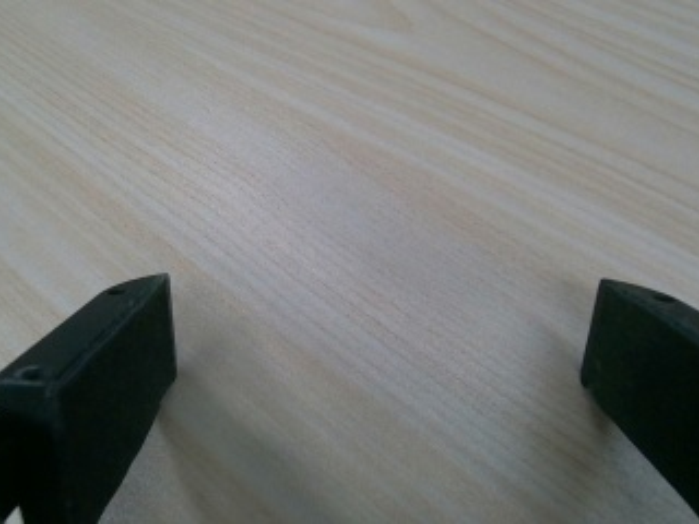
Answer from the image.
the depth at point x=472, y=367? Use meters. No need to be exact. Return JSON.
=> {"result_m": 0.10}
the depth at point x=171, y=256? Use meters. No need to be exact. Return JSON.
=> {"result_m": 0.11}
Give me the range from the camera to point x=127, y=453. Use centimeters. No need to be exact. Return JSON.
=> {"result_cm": 7}
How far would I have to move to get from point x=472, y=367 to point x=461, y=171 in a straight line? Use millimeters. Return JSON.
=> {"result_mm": 53}
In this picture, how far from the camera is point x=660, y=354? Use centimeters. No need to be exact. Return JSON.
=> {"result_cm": 7}
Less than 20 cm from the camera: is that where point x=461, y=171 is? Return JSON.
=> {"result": true}
